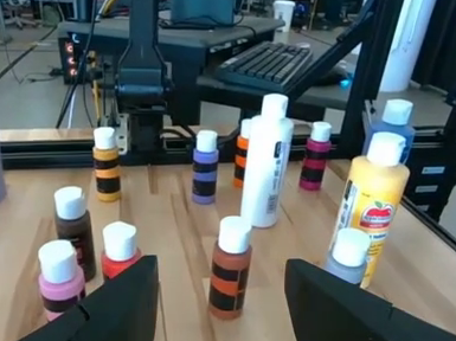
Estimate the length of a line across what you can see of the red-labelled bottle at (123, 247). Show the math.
Actual size ≈ 2.8 cm
Opposite edges: (103, 252), (137, 244)
Size in the image = √((137 - 103)² + (252 - 244)²) = 35 px
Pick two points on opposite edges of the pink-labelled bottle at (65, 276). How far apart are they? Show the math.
Actual size ≈ 3.2 cm
Opposite edges: (39, 283), (82, 273)
Size in the image = √((82 - 39)² + (283 - 273)²) = 44 px
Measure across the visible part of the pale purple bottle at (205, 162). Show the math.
Actual size ≈ 10.3 cm
Opposite edges: (204, 204), (206, 130)
Size in the image = √((206 - 204)² + (204 - 130)²) = 74 px
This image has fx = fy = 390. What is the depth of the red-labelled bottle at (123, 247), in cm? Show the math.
Distance from the camera = focal length · actual size / size in the image = 390 · 2.8 / 35 = 31.2 cm
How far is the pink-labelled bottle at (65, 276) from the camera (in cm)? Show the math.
Distance from the camera = focal length · actual size / size in the image = 390 · 3.2 / 44 = 28.4 cm
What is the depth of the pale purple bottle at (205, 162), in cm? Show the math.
Distance from the camera = focal length · actual size / size in the image = 390 · 10.3 / 74 = 54.3 cm
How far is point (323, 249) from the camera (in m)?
0.46
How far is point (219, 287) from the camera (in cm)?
34.3
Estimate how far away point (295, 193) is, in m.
0.58
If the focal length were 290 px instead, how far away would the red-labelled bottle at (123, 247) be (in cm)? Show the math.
Distance from the camera = focal length · actual size / size in the image = 290 · 2.8 / 35 = 23.2 cm
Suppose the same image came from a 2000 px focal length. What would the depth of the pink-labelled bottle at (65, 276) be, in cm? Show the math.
Distance from the camera = focal length · actual size / size in the image = 2000 · 3.2 / 44 = 145.5 cm
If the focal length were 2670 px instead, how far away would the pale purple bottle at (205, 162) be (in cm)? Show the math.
Distance from the camera = focal length · actual size / size in the image = 2670 · 10.3 / 74 = 371.6 cm
